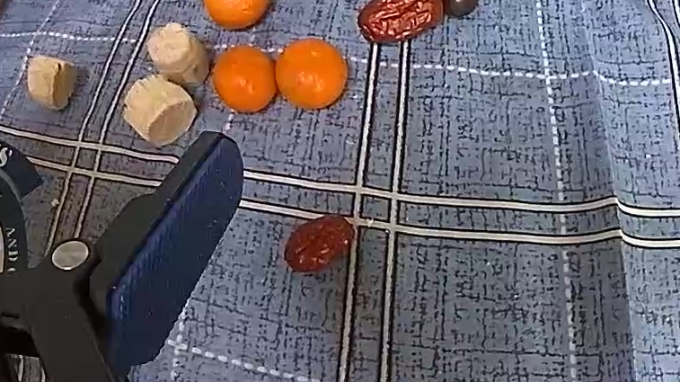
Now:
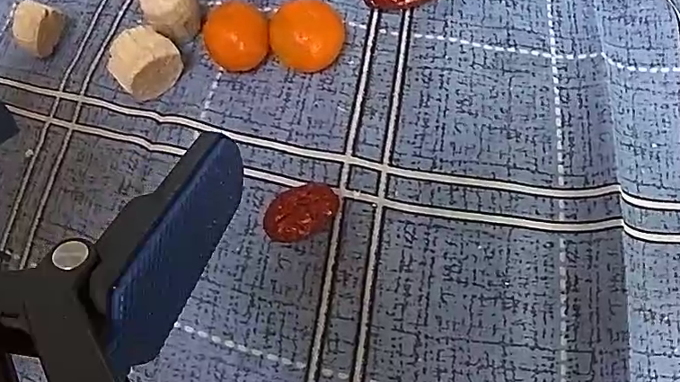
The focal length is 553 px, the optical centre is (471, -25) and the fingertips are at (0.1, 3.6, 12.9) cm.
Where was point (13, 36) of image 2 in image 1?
[28, 90]
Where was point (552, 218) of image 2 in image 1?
[555, 232]
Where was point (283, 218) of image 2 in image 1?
[303, 249]
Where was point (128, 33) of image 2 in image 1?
[141, 83]
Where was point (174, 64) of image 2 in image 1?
[188, 109]
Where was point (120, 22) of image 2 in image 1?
[131, 70]
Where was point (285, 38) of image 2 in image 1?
[290, 77]
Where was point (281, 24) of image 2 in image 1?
[286, 65]
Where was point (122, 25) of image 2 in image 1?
[133, 74]
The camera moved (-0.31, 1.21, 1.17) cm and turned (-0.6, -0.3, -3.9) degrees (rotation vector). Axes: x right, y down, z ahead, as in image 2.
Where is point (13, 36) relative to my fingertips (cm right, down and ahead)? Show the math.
Match in image 1: (28, 90)
Lens distortion: too large to triangulate
Depth by eye: about 20.9 cm
Right of the camera: about -23.4 cm
Down from the camera: about 3.1 cm
Offset = (right, down, depth) - fingertips = (-23.4, 3.1, 20.9) - (0.1, 3.6, 12.9) = (-23.5, -0.5, 8.0) cm
If I closed now, would that point be between the fingertips? no
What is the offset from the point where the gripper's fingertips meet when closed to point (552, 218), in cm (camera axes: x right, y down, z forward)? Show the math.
Match in image 1: (555, 232)
Lens distortion: noticeable, but triangulation still works here
Corrected for the turn = (555, 232) rotated by (0.6, 0.3, 3.9) degrees = (540, 230)
Disparity in x = 540 - 552 = -12 px
Pixels from centre = 540 - 471 = 69 px
Depth = (focal length * move right - pixels from centre * move ahead) / disparity = (553 * (-0.31) - 69 * 1.17) / (-12) = (-171.43 - 80.73) / (-12) = -252.16 / (-12) = 21.0 cm
Right of the camera: about 3.4 cm
Down from the camera: about 10.0 cm
Offset = (right, down, depth) - fingertips = (3.4, 10.0, 21.0) - (0.1, 3.6, 12.9) = (3.3, 6.4, 8.1) cm
If I closed now, would that point be between the fingertips? no
